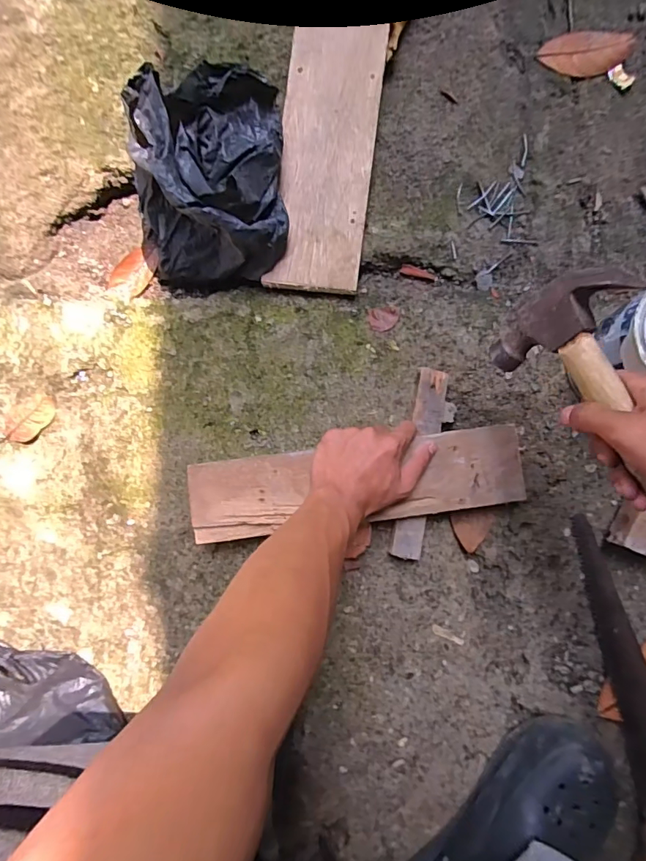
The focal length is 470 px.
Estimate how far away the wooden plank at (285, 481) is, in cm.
49.5
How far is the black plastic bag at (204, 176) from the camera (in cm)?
53.4
